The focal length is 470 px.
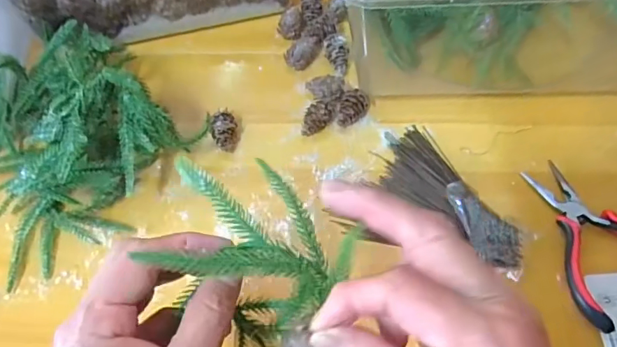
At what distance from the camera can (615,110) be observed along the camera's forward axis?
1.423ft

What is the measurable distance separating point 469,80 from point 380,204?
0.28 metres

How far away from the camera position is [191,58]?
468 mm

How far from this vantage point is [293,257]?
226mm

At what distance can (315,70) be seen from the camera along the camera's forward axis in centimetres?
44.8

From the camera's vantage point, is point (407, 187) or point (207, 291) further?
point (407, 187)

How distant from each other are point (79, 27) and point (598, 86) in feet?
1.58

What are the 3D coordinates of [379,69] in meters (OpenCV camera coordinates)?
(0.064, -0.095, 0.430)

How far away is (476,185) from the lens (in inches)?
15.52

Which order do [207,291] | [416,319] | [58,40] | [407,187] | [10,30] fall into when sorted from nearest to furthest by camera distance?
[416,319] < [207,291] < [407,187] < [58,40] < [10,30]

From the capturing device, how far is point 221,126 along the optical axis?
0.41m

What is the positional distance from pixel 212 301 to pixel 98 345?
1.90 inches

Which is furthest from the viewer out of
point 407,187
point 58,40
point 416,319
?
point 58,40

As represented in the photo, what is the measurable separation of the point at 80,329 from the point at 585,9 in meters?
0.48

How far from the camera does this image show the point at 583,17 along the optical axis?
1.460 ft

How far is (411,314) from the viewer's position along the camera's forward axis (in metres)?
0.17

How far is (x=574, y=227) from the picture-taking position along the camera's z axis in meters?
0.36

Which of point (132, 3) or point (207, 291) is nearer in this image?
point (207, 291)

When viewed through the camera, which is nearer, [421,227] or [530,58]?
[421,227]

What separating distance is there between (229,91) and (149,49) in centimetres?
9.6

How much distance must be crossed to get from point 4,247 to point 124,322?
10.48 inches

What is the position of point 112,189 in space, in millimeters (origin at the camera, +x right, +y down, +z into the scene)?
(-163, 13, 391)

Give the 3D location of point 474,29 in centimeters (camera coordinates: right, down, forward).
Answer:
(14.3, -12.5, 41.0)
